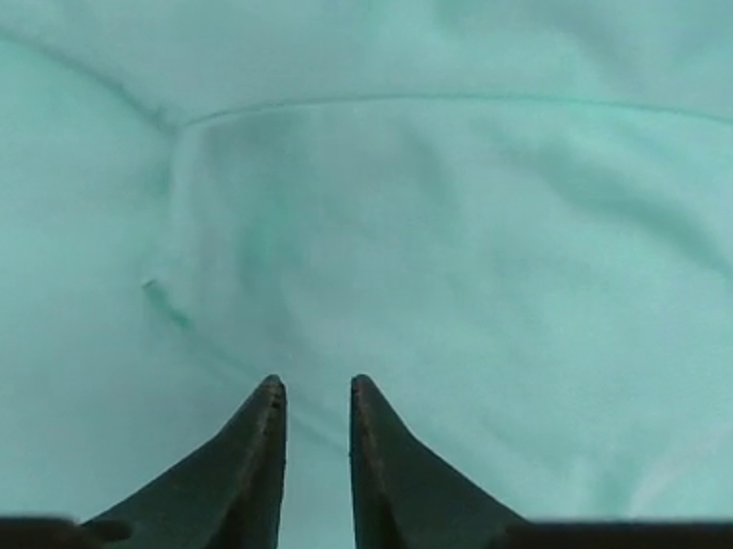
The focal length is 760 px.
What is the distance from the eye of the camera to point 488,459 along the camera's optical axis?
217mm

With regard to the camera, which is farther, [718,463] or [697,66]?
[718,463]

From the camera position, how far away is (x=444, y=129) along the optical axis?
0.192m

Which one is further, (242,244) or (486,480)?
(486,480)

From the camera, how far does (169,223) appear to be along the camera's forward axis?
195mm

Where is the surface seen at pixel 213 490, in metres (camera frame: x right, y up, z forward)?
(-0.018, -0.026, 0.088)

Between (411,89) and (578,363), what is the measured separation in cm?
8.7

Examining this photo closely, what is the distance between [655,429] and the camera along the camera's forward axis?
217mm

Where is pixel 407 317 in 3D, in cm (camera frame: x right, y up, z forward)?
(1.1, -1.2, 20.5)

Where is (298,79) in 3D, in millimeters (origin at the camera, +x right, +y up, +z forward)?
(-17, 48, 188)

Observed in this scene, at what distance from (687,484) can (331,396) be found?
0.107 m

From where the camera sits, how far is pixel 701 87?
193 mm

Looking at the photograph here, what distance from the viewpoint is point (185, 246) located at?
19.7 cm

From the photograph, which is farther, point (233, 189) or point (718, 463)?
point (718, 463)

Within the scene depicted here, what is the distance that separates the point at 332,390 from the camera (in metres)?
0.210

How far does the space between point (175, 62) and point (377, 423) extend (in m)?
0.114

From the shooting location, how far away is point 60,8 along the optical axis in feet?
0.591

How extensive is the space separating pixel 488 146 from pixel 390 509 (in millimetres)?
129

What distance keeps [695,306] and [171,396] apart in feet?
0.477

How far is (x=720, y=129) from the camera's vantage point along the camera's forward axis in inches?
7.70

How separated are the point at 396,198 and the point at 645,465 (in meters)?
0.107
